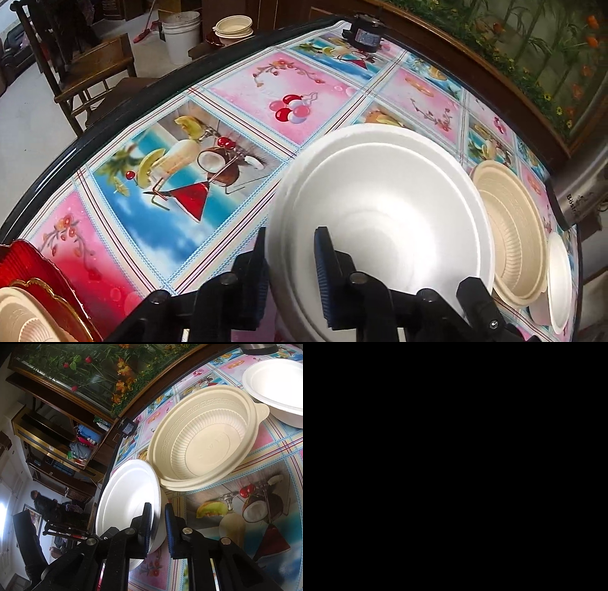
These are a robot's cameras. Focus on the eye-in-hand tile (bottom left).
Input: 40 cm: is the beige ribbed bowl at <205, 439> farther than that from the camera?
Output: No
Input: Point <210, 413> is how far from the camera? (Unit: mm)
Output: 160
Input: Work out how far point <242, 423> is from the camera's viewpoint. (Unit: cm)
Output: 11.4
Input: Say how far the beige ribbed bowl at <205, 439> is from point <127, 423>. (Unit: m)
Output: 0.332
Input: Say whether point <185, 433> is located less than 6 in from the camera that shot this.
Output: No
